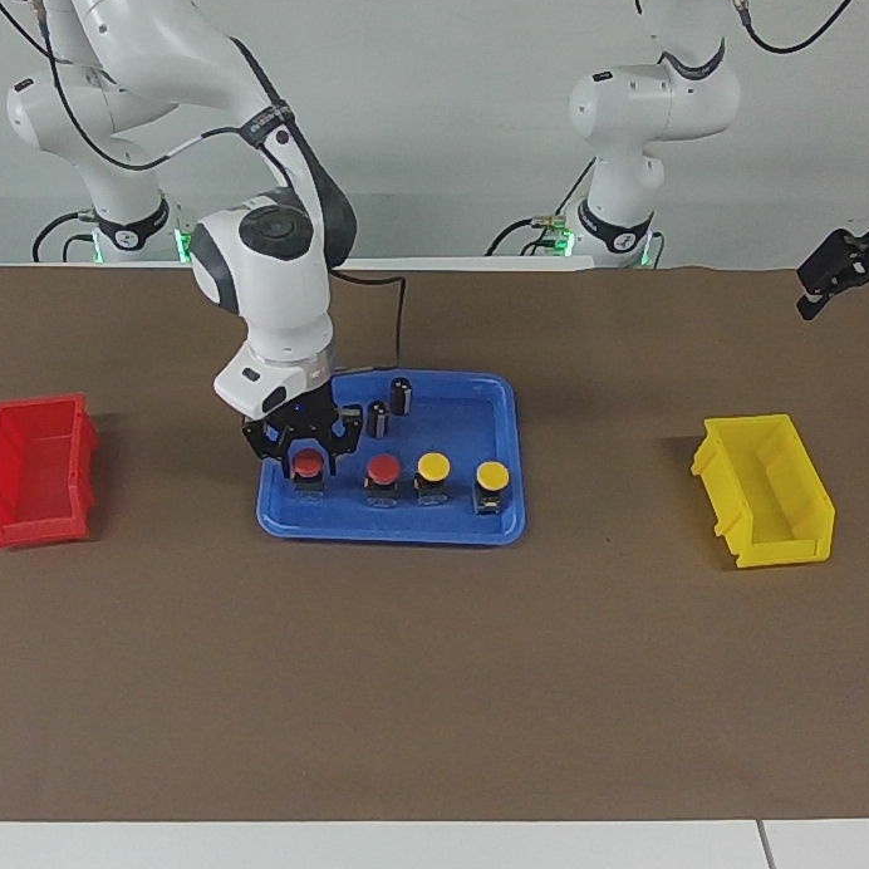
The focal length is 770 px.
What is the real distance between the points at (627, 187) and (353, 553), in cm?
74.0
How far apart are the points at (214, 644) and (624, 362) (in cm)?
69.7
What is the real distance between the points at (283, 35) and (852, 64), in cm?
122.2
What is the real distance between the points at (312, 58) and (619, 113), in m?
0.762
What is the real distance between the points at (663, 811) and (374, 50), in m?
1.452
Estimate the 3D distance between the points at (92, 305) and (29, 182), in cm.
85.0
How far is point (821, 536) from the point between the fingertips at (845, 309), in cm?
31.1
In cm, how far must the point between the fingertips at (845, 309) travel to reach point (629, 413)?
35.1
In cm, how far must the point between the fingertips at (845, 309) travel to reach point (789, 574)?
35.3
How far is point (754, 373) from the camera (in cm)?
112.8
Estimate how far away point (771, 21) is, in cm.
157.8
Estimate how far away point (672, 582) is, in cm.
93.7
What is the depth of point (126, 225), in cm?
126.9
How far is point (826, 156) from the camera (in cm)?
185.2
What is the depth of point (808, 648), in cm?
89.0
